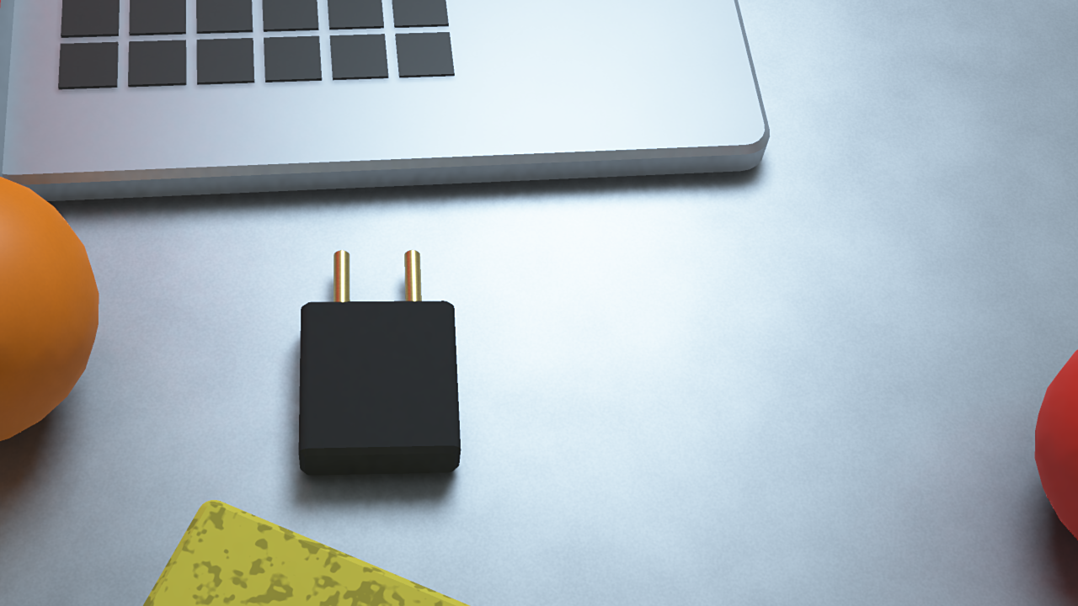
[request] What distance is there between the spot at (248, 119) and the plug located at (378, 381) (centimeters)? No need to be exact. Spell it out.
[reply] nine centimetres
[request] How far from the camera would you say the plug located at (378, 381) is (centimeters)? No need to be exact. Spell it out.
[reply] forty centimetres
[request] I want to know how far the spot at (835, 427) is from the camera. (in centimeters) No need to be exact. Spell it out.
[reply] forty-two centimetres
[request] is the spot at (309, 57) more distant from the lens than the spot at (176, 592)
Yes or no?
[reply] yes
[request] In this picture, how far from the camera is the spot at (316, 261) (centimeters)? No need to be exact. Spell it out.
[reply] forty-three centimetres
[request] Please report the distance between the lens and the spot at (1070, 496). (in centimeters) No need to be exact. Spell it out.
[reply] thirty-eight centimetres
